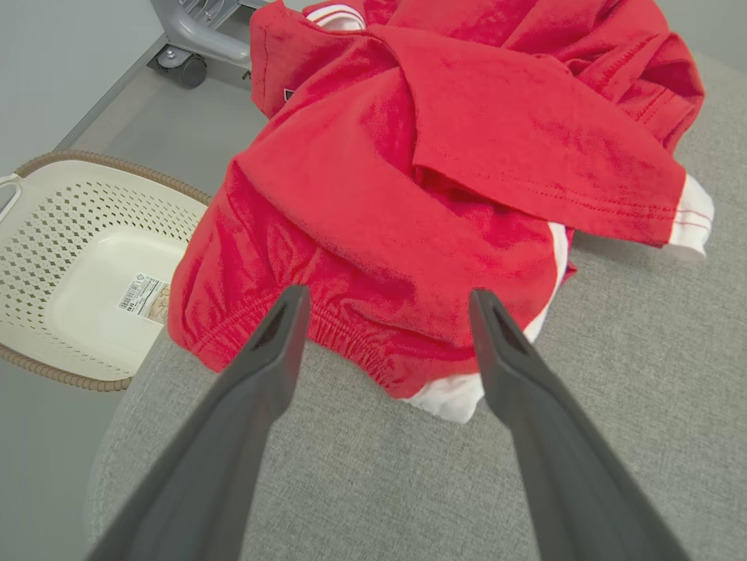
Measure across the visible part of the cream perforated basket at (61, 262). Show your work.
Physical size: about 24.8 cm
Opposite edges: (23, 367), (100, 156)
Size in the image = sqrt((100 - 23)^2 + (367 - 156)^2) = 225 px
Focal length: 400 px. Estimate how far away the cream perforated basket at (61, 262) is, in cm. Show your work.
Distance from the camera = focal length * physical size / size in the image = 400 * 24.8 / 225 = 44.1 cm
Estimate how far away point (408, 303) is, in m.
0.142
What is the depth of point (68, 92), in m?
0.542
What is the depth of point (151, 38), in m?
0.624
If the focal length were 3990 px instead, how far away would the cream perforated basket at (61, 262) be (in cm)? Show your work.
Distance from the camera = focal length * physical size / size in the image = 3990 * 24.8 / 225 = 439.8 cm
